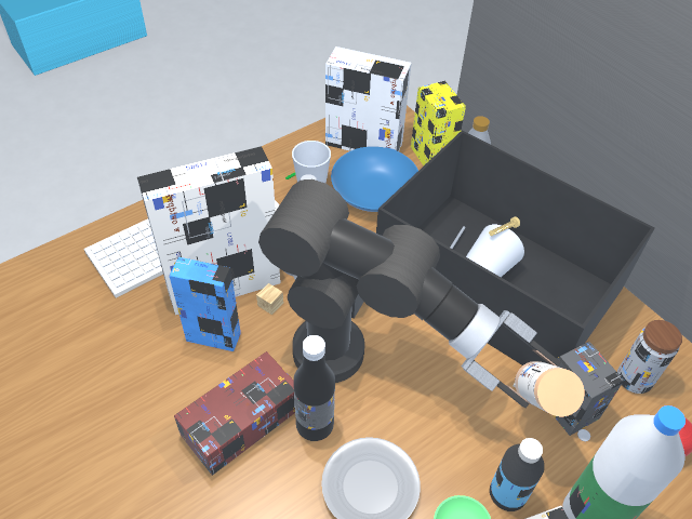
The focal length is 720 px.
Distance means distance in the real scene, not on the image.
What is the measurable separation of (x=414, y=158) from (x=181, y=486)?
0.821 m

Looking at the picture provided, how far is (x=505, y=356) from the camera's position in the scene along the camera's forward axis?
1234 mm

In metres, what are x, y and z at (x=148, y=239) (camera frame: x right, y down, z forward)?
(-0.370, -0.037, 1.356)

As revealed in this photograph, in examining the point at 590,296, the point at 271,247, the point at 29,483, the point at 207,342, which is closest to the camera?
the point at 271,247

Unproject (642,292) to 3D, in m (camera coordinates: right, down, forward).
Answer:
(0.682, 0.076, 1.664)

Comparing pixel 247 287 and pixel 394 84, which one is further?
pixel 394 84

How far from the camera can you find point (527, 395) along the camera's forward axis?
101.9 centimetres

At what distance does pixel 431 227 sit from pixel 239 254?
1.321 feet

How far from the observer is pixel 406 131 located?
5.234ft

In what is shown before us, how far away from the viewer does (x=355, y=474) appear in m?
1.091

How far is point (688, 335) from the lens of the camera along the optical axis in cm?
160.8

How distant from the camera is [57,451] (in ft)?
3.626

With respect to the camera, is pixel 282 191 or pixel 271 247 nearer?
pixel 271 247

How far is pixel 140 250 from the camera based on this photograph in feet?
4.392

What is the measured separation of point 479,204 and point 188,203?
1.996 ft

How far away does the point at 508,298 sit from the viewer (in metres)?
1.138

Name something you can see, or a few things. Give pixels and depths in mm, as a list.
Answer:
- bottle [629,467]: 863 mm
- cup [496,250]: 1275 mm
- jar [650,356]: 1111 mm

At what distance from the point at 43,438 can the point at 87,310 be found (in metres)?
0.241
